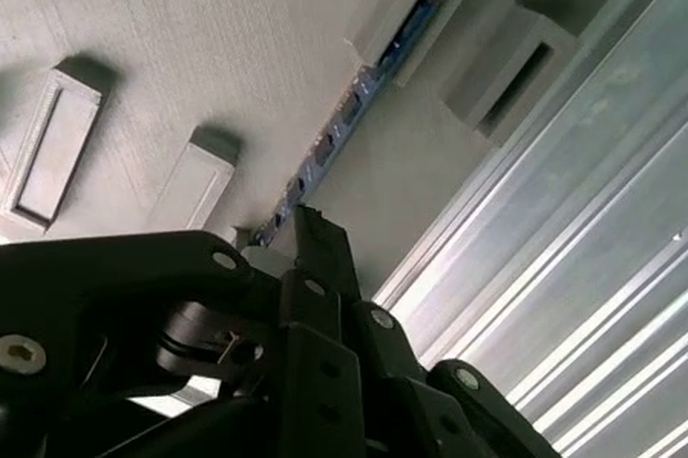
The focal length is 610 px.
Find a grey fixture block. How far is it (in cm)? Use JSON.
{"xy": [77, 86], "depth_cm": 18.7}
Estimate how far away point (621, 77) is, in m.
0.196
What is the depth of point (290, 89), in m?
0.196
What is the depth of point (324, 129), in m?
0.200
